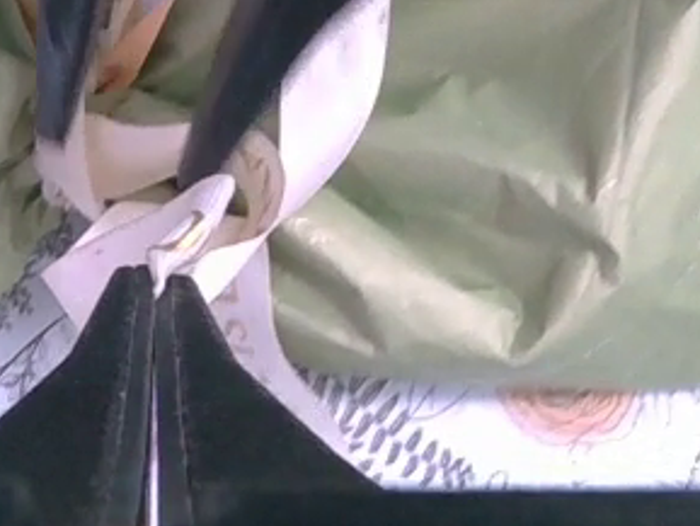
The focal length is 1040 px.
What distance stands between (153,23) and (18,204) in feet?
0.174

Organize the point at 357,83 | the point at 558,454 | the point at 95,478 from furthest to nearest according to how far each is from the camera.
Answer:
the point at 558,454, the point at 357,83, the point at 95,478

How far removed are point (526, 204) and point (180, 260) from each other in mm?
84

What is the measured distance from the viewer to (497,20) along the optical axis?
0.237 metres

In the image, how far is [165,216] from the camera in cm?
17.7

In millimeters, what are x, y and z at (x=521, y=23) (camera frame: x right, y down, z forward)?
(37, -54, 237)

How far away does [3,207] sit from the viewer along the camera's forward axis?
8.99 inches

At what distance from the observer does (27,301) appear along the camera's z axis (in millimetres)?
266

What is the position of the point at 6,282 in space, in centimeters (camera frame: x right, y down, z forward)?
(-8.0, 0.5, 23.4)

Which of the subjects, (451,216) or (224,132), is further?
(451,216)

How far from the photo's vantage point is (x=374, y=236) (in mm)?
224

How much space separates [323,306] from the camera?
0.736 ft

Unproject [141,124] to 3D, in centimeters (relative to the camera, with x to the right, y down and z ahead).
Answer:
(-4.3, -2.9, 21.1)

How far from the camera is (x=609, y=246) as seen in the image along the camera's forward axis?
22.2cm

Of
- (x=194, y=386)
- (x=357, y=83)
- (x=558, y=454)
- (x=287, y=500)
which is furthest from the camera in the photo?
(x=558, y=454)

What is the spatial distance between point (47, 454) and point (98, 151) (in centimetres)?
13.1

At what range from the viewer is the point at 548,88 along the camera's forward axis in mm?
233

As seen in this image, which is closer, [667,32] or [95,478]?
[95,478]

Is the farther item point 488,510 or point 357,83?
point 357,83

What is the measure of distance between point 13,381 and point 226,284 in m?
0.100

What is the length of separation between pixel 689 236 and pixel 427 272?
56 mm

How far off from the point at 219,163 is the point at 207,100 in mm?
12

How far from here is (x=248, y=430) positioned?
0.297 feet
